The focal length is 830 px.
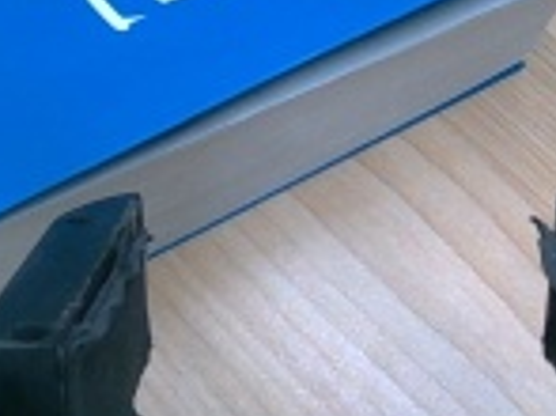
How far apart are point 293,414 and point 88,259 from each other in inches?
3.16

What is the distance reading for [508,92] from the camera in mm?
207

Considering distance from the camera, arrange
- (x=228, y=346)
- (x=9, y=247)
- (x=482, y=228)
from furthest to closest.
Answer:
1. (x=482, y=228)
2. (x=228, y=346)
3. (x=9, y=247)

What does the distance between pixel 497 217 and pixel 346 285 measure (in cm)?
4.2

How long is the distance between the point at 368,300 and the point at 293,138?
0.037m

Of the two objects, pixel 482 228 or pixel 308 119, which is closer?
pixel 308 119

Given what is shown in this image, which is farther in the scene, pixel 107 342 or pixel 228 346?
pixel 228 346

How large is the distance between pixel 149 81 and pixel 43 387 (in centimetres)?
7.9

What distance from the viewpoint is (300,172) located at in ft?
0.584

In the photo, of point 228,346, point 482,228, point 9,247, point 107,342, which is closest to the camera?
point 107,342

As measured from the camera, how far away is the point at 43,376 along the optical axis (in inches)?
2.72

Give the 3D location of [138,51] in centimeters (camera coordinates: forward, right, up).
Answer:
(14.3, -2.4, 2.7)

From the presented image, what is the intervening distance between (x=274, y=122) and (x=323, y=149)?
26mm

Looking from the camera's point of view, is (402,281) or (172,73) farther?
(402,281)

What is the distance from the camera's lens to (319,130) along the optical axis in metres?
0.167

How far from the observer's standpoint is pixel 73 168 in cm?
12.7

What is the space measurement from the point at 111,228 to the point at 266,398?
0.242ft

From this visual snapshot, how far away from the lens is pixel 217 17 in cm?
15.0

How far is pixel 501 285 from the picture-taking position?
0.582 ft

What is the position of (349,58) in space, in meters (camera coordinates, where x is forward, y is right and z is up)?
(0.156, 0.014, 0.028)

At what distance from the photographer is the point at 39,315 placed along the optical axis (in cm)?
7.4

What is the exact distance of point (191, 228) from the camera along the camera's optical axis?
167 mm

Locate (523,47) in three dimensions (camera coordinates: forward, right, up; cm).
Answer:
(20.2, 6.1, 4.0)
